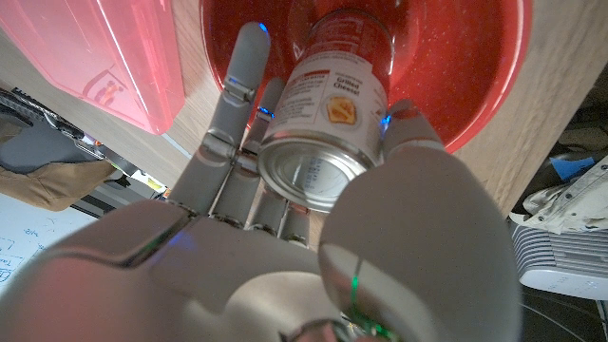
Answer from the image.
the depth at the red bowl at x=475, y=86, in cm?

About 10.7 cm

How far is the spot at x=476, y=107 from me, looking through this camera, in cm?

About 10.7 cm

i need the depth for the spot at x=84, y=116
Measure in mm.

About 391 mm

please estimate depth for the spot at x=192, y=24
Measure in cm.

About 17.6 cm

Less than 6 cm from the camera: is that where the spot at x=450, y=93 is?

No

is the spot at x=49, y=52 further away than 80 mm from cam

Yes

